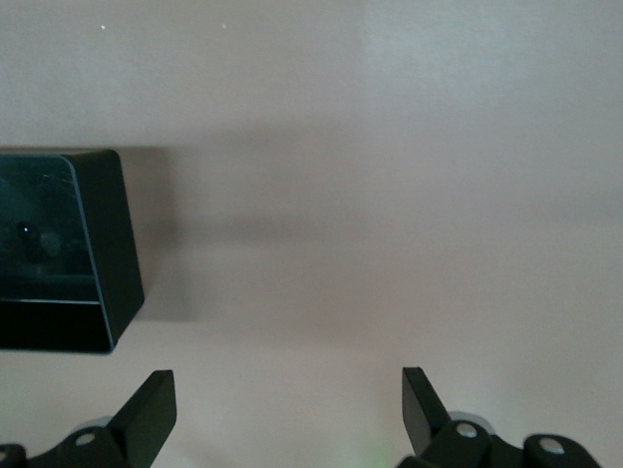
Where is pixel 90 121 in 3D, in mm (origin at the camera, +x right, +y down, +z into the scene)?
(-268, -137, 466)

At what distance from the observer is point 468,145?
1.446 ft

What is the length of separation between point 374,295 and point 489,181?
204 millimetres

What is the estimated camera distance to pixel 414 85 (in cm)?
42.4

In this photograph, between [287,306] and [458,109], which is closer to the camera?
[458,109]

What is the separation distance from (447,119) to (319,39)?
16.6 cm

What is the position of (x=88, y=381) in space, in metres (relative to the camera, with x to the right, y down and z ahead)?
(-0.359, 0.237, 0.616)

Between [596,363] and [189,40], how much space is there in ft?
2.195

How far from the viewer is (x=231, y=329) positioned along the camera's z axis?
55.8 cm

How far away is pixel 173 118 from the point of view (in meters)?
0.458

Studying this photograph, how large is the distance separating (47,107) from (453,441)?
0.549 meters

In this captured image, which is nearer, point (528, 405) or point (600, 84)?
point (600, 84)

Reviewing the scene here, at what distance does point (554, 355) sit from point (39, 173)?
28.52 inches

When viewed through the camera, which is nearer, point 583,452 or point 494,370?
point 583,452

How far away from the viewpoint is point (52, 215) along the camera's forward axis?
50.3 centimetres

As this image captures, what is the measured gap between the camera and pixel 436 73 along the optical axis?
16.44 inches

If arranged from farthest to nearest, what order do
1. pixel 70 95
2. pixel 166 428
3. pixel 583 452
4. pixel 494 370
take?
pixel 494 370
pixel 70 95
pixel 166 428
pixel 583 452

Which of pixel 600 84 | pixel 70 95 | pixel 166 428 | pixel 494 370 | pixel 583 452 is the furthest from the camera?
pixel 494 370

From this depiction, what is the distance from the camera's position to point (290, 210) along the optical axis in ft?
1.596

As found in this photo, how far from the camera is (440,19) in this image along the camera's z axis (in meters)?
0.399

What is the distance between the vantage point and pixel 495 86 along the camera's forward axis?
1.368 ft

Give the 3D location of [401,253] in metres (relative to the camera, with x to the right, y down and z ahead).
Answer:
(0.115, 0.026, 0.495)

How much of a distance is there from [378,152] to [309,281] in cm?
19.2
